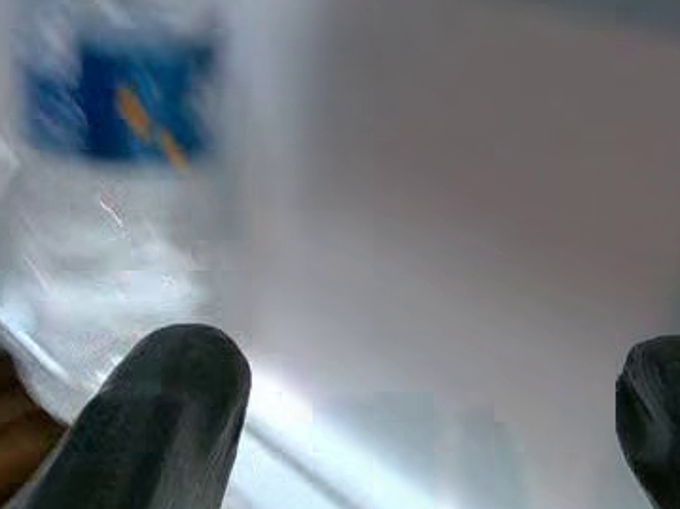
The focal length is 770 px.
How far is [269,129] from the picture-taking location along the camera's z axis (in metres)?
0.260

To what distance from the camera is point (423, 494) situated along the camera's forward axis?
25.1cm

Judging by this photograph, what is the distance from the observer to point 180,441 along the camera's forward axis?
0.071m

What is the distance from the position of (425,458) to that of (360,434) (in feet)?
0.091

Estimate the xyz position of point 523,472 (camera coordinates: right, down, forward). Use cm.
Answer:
(5.6, 6.6, 22.4)

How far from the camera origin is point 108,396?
0.250 feet

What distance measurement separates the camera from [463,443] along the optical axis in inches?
9.39

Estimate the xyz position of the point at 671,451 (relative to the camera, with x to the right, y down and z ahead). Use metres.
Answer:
(0.038, 0.022, 0.083)

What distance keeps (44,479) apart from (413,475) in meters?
0.204

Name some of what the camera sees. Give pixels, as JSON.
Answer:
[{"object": "bottle", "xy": [118, 133]}]

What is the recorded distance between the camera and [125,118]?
0.746 ft

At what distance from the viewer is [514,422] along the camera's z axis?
22.4 centimetres

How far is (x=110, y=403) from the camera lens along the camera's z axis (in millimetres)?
74

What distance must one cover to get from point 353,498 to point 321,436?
28mm
